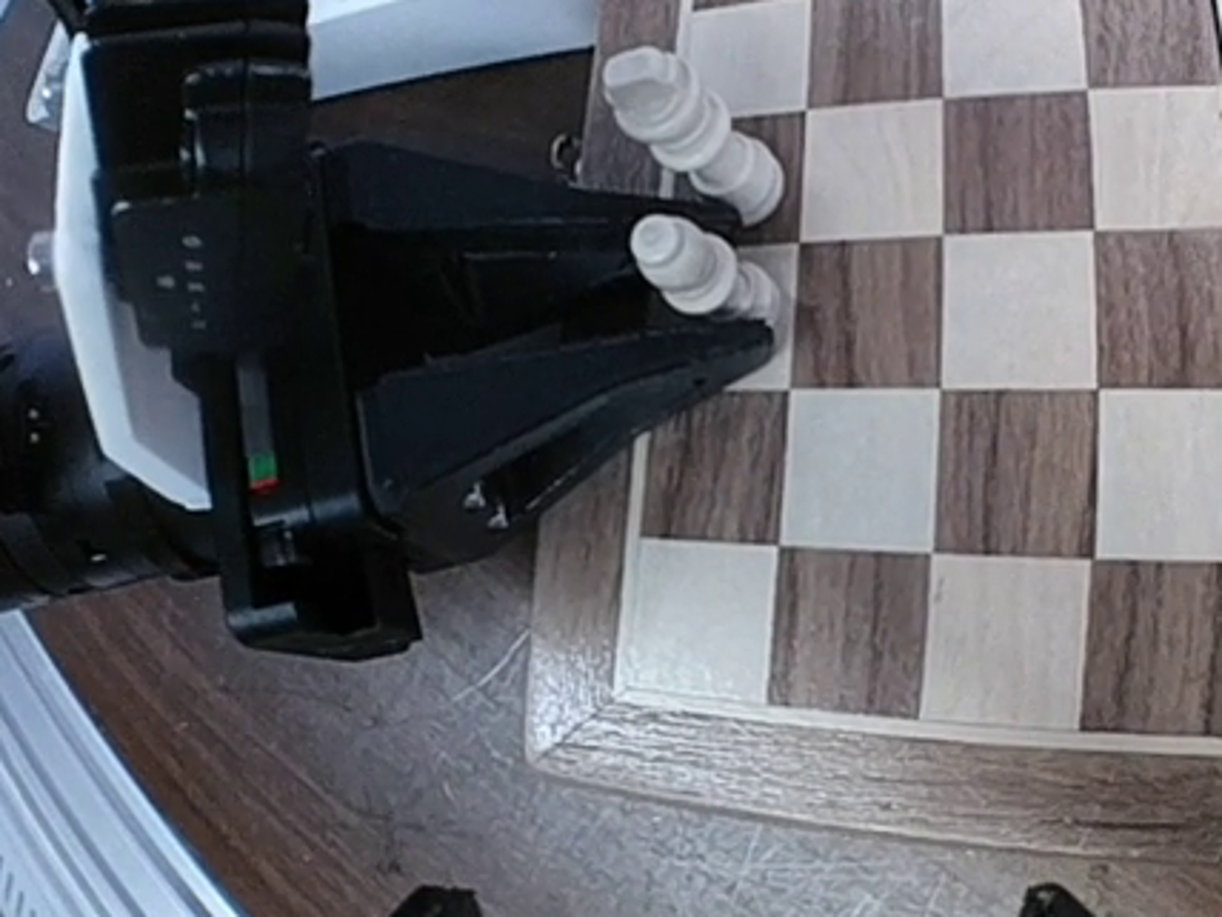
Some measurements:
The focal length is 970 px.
Edge to edge, how wide is the cream-white rook near (660, 104) (cm)? Leave out the unit.
1.5

How far into the scene is the cream-white rook near (660, 104), counting from the camera (cm)? Leave out the unit.
15.7

